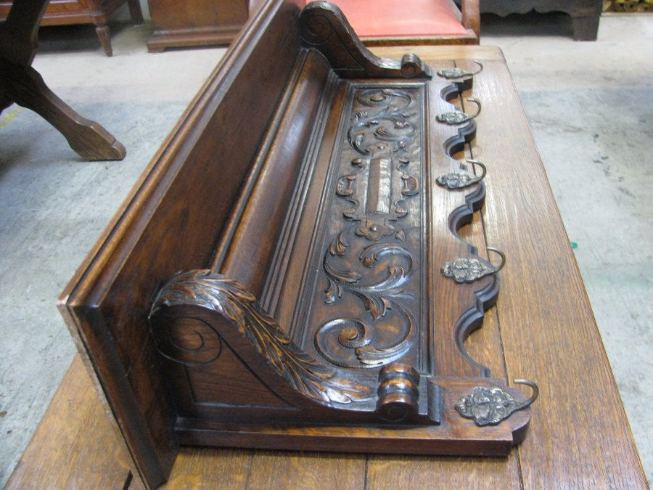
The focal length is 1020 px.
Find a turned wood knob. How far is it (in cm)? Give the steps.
Location: (397, 392)
Endpoints: (395, 421), (400, 363)
Apparent size = √((400 - 395)² + (421 - 363)²) = 58 px
Actual size ≈ 7.1 cm
Distance from the camera = focal length × actual size / apparent size = 1020 × 7.1 / 58 = 124.9 cm
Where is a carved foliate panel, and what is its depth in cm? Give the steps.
Location: (371, 236)
Endpoints: (358, 369), (387, 86)
Apparent size = √((387 - 358)² + (369 - 86)²) = 284 px
Actual size ≈ 44.8 cm
Distance from the camera = focal length × actual size / apparent size = 1020 × 44.8 / 284 = 160.9 cm
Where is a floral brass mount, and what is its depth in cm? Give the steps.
Location: (493, 403)
Endpoints: (458, 411), (538, 393)
Apparent size = √((538 - 458)² + (411 - 393)²) = 82 px
Actual size ≈ 10.3 cm
Distance from the camera = focal length × actual size / apparent size = 1020 × 10.3 / 82 = 128.1 cm
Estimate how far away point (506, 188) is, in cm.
172.9
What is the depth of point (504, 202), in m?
1.69
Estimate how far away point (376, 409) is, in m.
1.25
